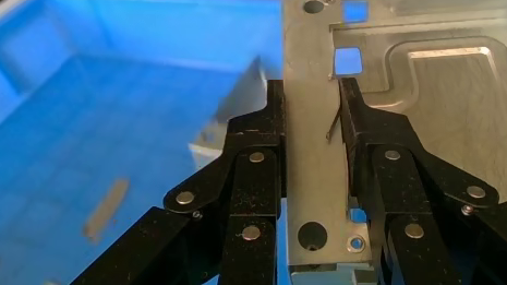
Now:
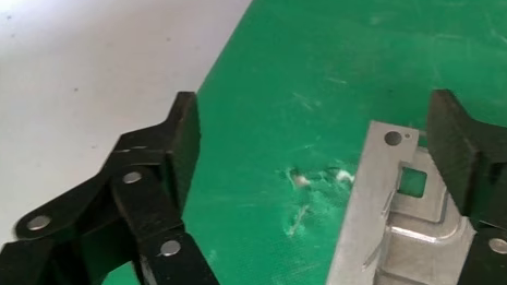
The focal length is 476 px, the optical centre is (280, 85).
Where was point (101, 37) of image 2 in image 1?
out of view
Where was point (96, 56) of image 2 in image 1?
out of view
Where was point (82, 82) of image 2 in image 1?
out of view
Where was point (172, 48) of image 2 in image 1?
out of view
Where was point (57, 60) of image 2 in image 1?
out of view
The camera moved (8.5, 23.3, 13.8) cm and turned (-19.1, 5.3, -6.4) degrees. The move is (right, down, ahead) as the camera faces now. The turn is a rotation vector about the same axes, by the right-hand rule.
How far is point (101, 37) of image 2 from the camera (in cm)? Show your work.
Same point in image 1: out of view, so can't triangulate
Depth by eye ≈ 54.5 cm
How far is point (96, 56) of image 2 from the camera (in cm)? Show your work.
Same point in image 1: out of view, so can't triangulate
Depth by eye ≈ 53.2 cm
